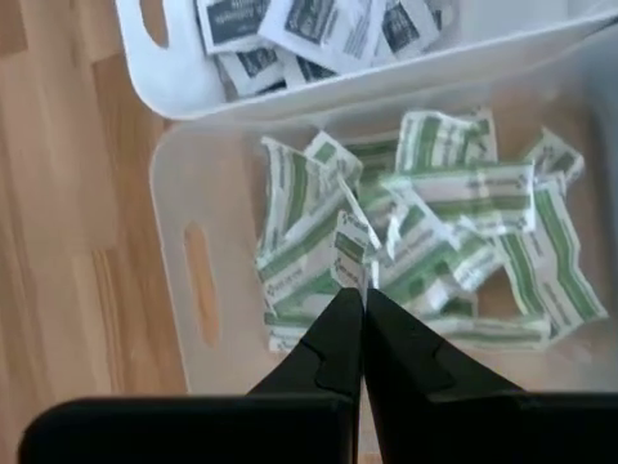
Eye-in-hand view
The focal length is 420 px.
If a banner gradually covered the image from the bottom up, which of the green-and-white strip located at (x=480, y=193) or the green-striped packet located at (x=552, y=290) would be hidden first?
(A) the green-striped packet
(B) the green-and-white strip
(A) the green-striped packet
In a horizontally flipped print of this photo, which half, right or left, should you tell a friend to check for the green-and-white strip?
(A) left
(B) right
(A) left
